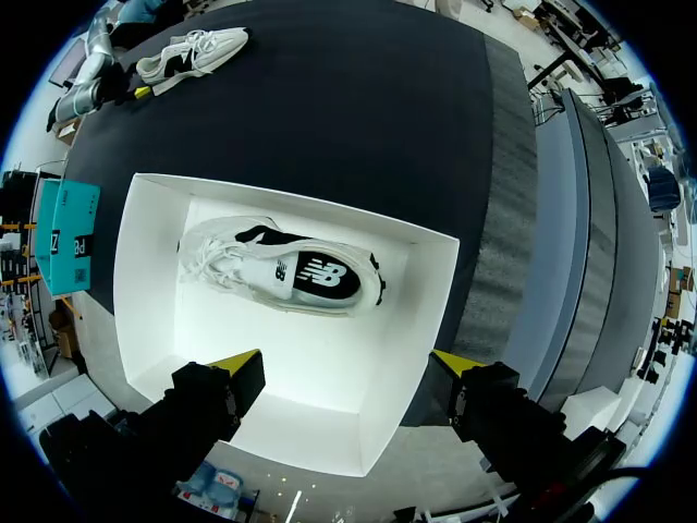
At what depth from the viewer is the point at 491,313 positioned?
33.4 centimetres

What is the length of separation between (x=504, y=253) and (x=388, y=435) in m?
0.331

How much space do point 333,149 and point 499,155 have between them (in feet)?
0.975

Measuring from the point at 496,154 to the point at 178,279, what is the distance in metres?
0.605

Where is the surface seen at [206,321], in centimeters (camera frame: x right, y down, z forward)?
(-23.5, 9.2, 32.7)

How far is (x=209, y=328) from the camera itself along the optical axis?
32.8cm

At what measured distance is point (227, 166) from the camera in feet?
1.026

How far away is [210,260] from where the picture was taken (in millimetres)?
241

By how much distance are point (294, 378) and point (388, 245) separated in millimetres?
253

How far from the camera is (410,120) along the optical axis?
309 mm

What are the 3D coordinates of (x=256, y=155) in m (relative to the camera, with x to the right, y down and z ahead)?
(-0.142, -0.176, 0.312)

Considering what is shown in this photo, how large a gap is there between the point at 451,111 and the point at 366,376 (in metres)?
0.472

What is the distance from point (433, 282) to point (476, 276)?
0.165m

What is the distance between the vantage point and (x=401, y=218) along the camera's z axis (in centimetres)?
32.0

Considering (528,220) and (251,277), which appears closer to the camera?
(251,277)

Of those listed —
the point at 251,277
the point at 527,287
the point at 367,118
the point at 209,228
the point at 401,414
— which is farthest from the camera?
the point at 527,287

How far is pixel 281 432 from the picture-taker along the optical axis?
0.260 metres

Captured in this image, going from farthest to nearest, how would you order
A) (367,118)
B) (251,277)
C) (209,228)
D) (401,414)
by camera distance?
(367,118), (209,228), (251,277), (401,414)

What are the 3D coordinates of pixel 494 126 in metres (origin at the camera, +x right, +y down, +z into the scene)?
(0.282, -0.266, 0.309)

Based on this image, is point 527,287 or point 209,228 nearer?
point 209,228

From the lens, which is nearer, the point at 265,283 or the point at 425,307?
the point at 425,307

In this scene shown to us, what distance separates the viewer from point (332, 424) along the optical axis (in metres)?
0.303

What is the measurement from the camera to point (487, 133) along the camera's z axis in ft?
1.015
